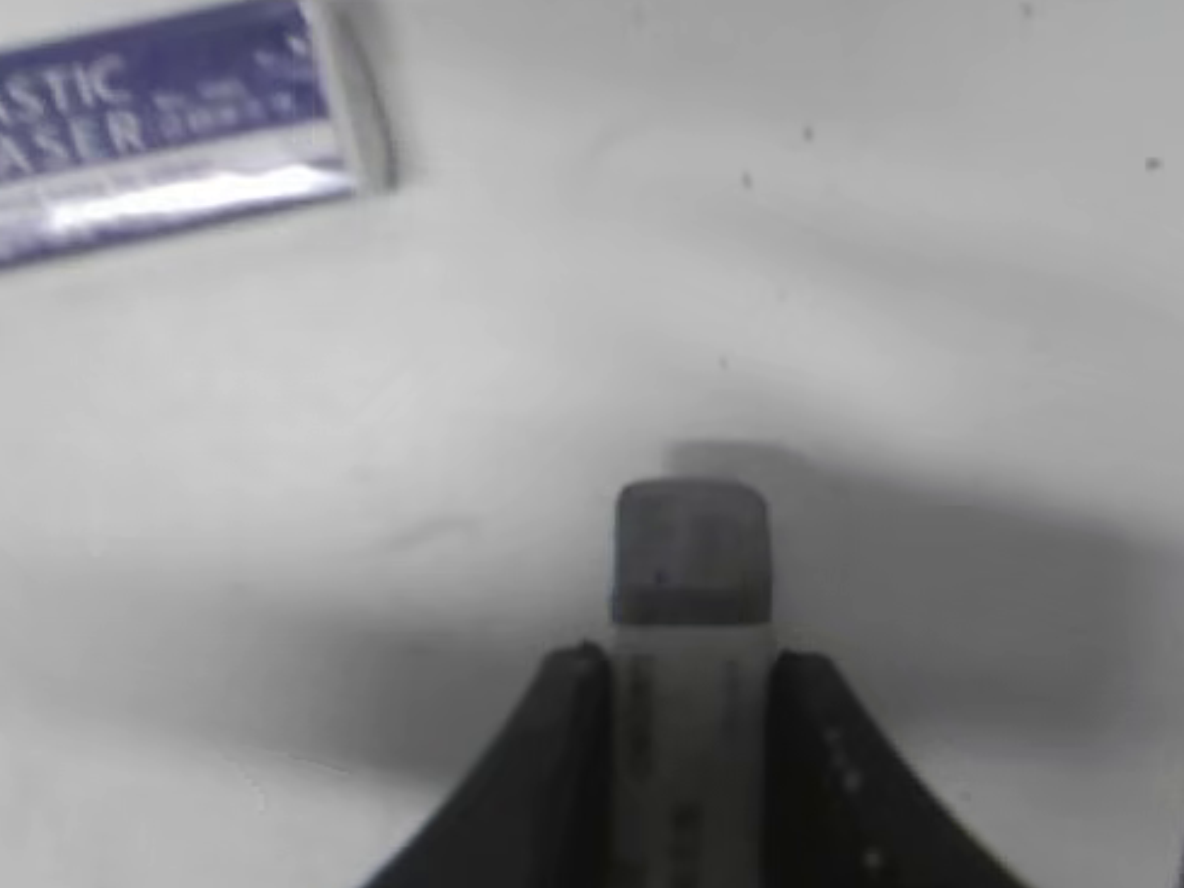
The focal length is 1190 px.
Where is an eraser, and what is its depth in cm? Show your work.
Pixel: (233, 110)
Edges: (100, 32), (143, 238)
Apparent span = √((143 - 100)² + (238 - 32)²) = 210 px
Real span ≈ 1.9 cm
Depth = focal length × real span / apparent span = 1190 × 1.9 / 210 = 10.8 cm
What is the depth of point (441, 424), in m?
0.125
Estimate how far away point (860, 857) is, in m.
0.081
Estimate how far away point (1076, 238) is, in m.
0.123
